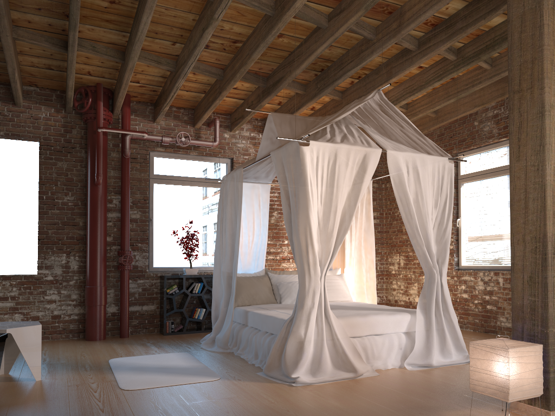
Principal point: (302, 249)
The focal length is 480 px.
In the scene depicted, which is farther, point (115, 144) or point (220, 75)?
point (115, 144)

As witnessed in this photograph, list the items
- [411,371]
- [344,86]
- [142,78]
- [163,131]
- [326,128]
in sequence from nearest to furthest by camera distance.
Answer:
[411,371]
[326,128]
[142,78]
[344,86]
[163,131]

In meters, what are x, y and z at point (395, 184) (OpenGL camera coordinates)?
(0.92, 0.63, -4.67)

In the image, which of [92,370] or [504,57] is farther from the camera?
[504,57]

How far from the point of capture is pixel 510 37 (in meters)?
3.31

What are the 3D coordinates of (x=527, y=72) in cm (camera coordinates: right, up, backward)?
(150, 118, -319)

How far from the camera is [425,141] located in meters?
4.93

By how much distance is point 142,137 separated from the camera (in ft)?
21.6

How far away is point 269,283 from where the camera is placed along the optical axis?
20.2 feet

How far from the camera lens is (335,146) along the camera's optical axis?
4.31 m

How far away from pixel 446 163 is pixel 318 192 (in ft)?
5.05

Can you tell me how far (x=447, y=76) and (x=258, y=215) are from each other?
2.91 meters

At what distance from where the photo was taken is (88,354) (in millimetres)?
5381

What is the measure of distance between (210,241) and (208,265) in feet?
1.23

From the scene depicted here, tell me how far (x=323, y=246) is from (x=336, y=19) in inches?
89.3

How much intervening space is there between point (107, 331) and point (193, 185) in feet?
8.08

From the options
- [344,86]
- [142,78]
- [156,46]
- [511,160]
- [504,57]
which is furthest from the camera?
[344,86]

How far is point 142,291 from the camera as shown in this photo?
691 centimetres

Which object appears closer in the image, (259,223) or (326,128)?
(326,128)

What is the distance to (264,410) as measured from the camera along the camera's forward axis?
330 cm

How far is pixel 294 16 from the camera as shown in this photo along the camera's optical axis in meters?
4.86

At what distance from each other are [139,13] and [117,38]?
2.70 ft

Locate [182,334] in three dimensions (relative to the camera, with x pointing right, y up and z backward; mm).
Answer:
(-1690, -1220, -6846)
